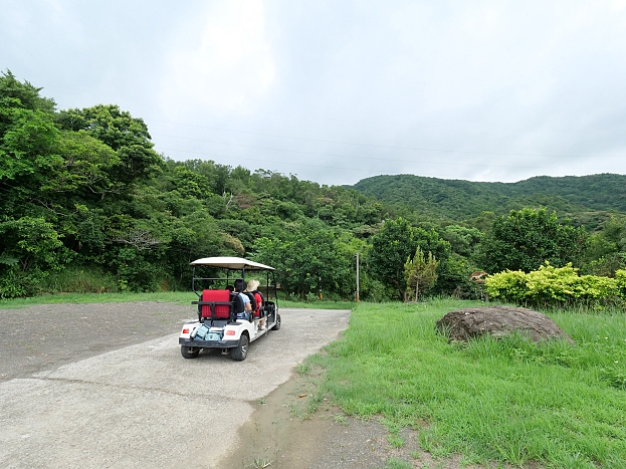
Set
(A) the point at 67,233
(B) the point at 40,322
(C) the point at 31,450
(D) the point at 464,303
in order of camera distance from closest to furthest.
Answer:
(C) the point at 31,450, (B) the point at 40,322, (D) the point at 464,303, (A) the point at 67,233

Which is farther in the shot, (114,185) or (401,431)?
(114,185)

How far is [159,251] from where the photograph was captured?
22.7m

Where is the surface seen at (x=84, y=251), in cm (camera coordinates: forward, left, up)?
(1975, 1396, -105)

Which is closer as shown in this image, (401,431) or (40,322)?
(401,431)

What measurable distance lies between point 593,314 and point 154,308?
13803 mm

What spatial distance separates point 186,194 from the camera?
3562cm

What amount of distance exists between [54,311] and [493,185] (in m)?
88.1

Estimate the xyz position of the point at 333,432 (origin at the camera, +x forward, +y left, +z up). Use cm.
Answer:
(312, -19, -188)

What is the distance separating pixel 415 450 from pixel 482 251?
1721cm

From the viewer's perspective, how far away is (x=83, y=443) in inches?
113

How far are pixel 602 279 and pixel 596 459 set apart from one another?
8161mm

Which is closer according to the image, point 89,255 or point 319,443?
point 319,443

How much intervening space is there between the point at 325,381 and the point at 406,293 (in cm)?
1959

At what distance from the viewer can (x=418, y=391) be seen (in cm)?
375

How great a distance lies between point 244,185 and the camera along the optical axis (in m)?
53.3

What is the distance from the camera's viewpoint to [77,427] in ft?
10.3

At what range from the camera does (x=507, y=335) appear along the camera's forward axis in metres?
5.10

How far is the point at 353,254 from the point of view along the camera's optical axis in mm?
30032

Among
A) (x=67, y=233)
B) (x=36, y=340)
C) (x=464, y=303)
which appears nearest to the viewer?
(x=36, y=340)

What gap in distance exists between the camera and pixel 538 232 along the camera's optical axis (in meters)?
16.0

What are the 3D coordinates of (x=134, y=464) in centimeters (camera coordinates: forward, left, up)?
(258, 143, -183)

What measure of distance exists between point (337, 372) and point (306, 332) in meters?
3.79
